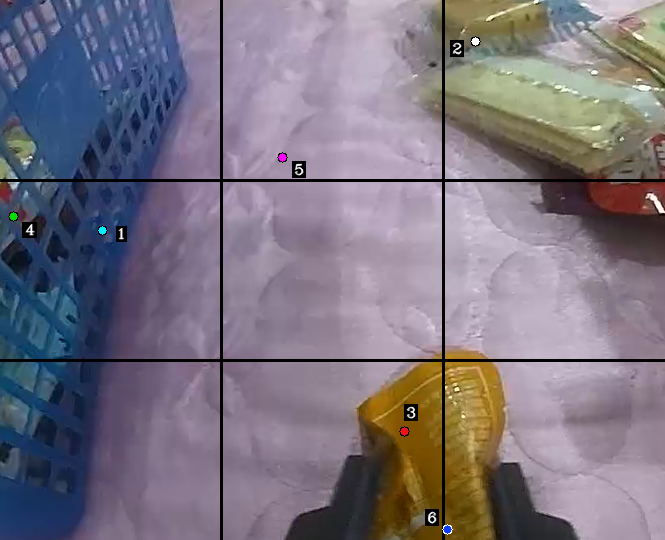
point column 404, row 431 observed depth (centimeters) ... 11
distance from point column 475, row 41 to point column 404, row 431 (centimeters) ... 16
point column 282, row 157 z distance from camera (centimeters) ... 19
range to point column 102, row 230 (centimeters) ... 16
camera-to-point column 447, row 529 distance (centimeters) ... 10
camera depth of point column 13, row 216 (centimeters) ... 11
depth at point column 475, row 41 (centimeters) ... 19
